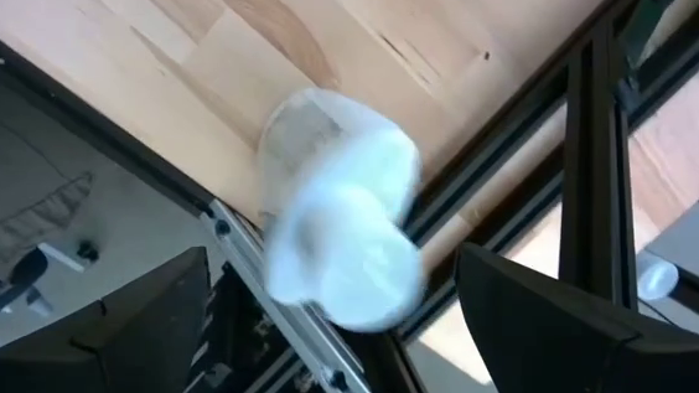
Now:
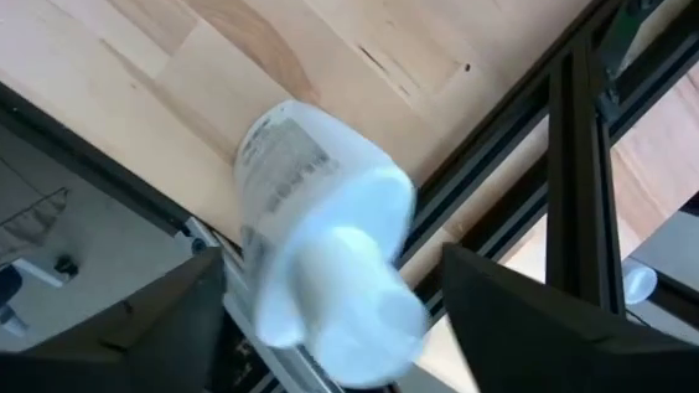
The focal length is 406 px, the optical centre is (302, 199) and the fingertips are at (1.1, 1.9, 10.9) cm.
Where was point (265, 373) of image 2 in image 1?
[286, 348]
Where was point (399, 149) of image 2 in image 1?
[419, 136]
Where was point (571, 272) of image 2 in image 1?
[584, 263]
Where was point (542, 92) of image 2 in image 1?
[561, 80]
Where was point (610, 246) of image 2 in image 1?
[624, 236]
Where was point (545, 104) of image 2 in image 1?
[564, 92]
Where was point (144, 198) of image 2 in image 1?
[169, 180]
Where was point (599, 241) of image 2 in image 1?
[613, 231]
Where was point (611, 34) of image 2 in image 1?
[634, 20]
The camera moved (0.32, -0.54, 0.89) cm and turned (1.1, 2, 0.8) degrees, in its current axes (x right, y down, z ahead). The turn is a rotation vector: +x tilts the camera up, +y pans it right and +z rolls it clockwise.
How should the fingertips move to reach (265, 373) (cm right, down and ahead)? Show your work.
Match in image 1: (286, 348)
Lens distortion: small, but the shift is too small to rely on once the turn is undone
Depth ≈ 29.4 cm
Right of the camera = (x − centre x) × depth ÷ focal length = (265 − 302) × 29.4 ÷ 406 = -2.7 cm
Down from the camera = (y − centre y) × depth ÷ focal length = (373 − 199) × 29.4 ÷ 406 = 12.6 cm
Offset = (right, down, depth) − fingertips = (-2.7, 12.6, 29.4) − (1.1, 1.9, 10.9) = (-3.8, 10.7, 18.5) cm
If I closed now, would that point be between the fingertips? no
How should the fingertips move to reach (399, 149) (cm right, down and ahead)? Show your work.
Match in image 1: (419, 136)
Lens distortion: small
Corrected for the turn = (419, 136) rotated by (-1.1, -2, -0.8) degrees = (403, 143)
Parallax in y = 143 − 149 = -6 px, too small to triangulate
Depth ≈ 26.7 cm
Right of the camera = (x − centre x) × depth ÷ focal length = (399 − 302) × 26.7 ÷ 406 = 6.4 cm
Down from the camera = (y − centre y) × depth ÷ focal length = (149 − 199) × 26.7 ÷ 406 = -3.3 cm
Offset = (right, down, depth) − fingertips = (6.4, -3.3, 26.7) − (1.1, 1.9, 10.9) = (5.3, -5.2, 15.8) cm
If I closed now, would that point be between the fingertips? no
